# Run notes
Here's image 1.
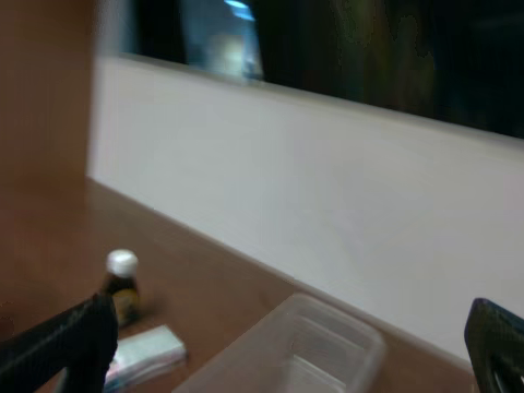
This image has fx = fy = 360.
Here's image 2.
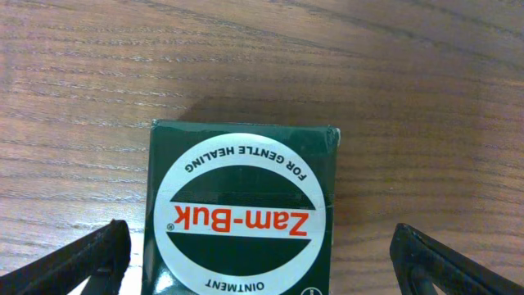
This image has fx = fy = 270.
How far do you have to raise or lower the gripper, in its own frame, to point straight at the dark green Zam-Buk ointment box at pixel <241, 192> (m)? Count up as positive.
0.022
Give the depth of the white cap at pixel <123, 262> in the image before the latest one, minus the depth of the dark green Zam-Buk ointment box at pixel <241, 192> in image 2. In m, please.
0.383
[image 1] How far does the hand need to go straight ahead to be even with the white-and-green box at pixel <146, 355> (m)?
0.237
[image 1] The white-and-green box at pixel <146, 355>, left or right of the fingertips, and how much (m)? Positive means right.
-0.177
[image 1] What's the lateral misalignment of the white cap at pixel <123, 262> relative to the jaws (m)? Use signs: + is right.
-0.225
